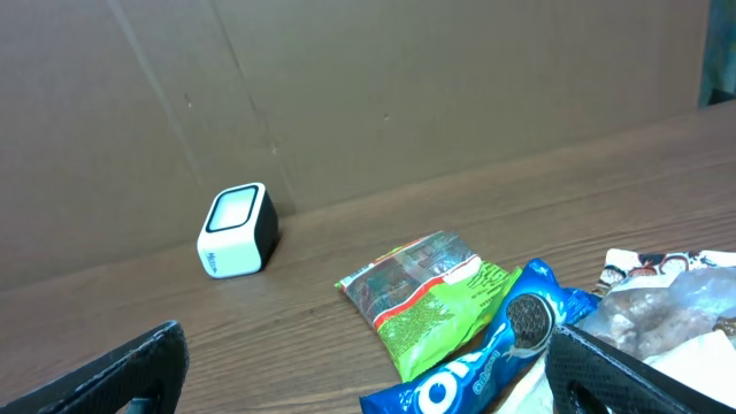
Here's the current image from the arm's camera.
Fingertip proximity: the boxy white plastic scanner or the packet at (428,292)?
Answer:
packet
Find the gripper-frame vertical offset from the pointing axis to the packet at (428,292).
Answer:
down: 14.2 cm
